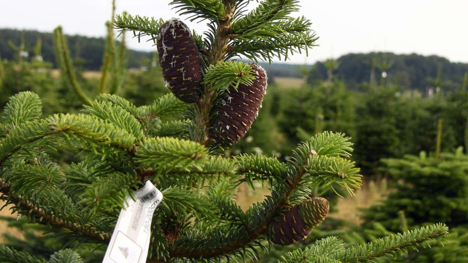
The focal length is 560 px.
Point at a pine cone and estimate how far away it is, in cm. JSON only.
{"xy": [179, 60], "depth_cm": 82.0}
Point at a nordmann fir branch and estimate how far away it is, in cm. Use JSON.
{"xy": [248, 231], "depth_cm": 83.3}
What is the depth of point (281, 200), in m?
0.826
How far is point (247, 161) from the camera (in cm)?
81.2
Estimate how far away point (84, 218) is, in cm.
82.1
